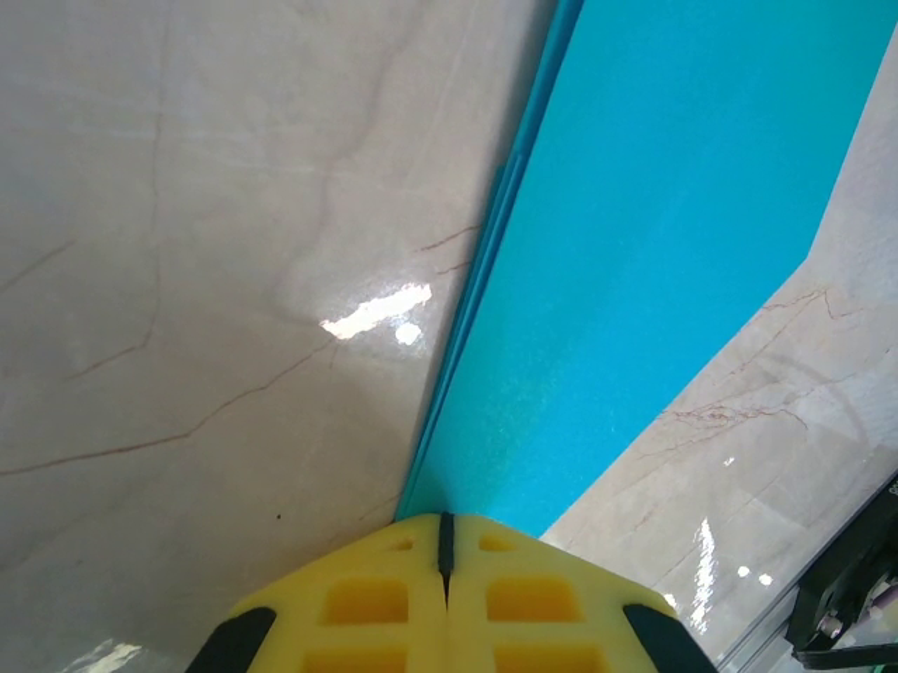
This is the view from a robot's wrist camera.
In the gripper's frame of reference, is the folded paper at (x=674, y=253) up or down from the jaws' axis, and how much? Up: 0.043 metres
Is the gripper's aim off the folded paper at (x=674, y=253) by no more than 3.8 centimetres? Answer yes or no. No
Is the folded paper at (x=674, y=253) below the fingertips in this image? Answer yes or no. No
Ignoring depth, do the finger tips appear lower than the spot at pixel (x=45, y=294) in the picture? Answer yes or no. Yes
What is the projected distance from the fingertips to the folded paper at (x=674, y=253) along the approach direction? 0.028 metres
